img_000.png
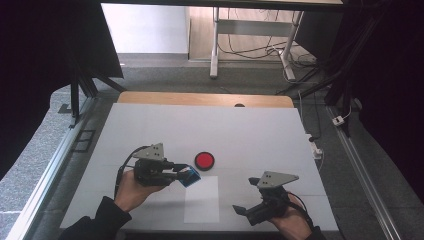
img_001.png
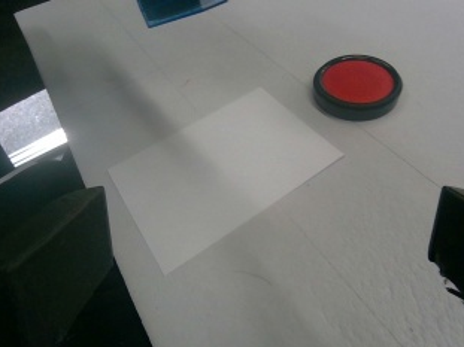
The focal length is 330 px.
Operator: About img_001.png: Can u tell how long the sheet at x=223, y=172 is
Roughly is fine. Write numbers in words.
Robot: Fifteen centimetres.
